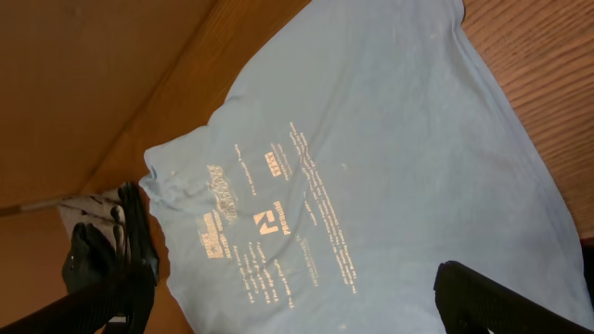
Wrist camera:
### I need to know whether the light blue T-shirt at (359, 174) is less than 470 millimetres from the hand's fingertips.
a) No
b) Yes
b

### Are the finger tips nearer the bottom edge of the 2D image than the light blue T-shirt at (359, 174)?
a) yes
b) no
a

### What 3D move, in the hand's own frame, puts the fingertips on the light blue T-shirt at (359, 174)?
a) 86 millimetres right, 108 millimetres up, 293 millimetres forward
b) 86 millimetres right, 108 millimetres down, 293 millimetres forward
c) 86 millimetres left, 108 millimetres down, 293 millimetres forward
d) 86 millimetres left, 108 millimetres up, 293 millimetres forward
b

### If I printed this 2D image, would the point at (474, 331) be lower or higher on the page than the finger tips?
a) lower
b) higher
a

